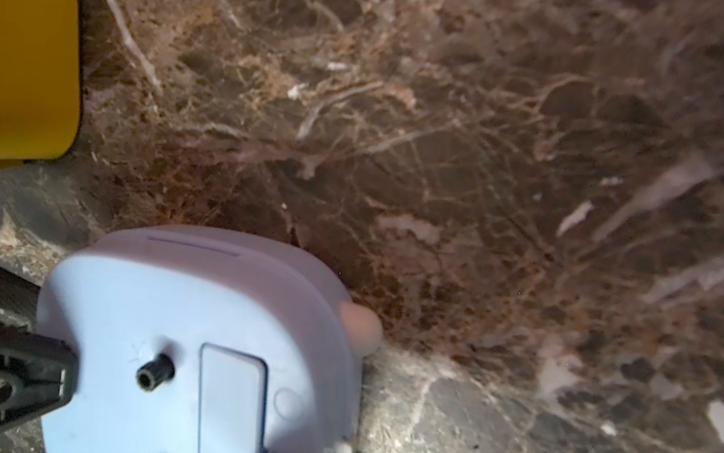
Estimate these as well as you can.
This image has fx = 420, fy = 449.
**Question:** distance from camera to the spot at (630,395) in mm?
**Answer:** Roughly 113 mm

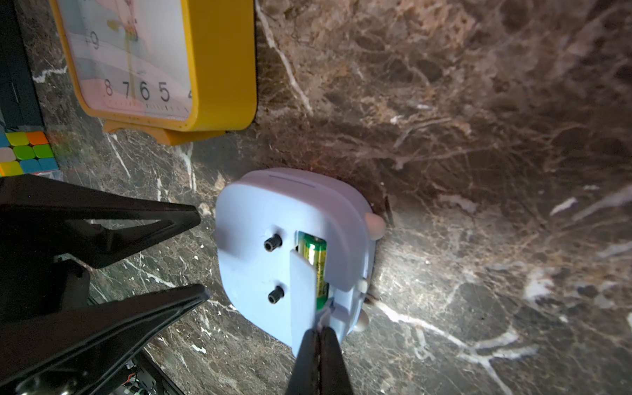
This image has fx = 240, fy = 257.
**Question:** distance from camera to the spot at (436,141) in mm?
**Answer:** Roughly 108 mm

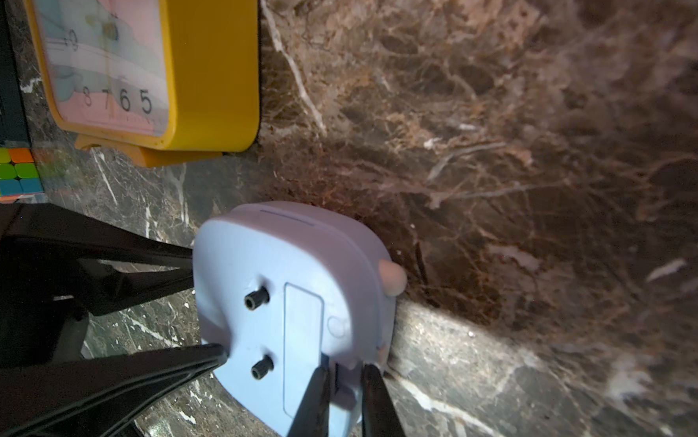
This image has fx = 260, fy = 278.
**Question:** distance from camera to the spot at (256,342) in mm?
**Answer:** Roughly 108 mm

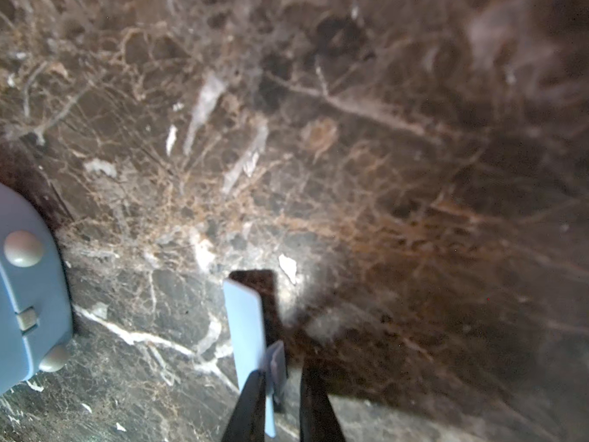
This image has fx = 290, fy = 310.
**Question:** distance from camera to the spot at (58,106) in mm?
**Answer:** Roughly 96 mm

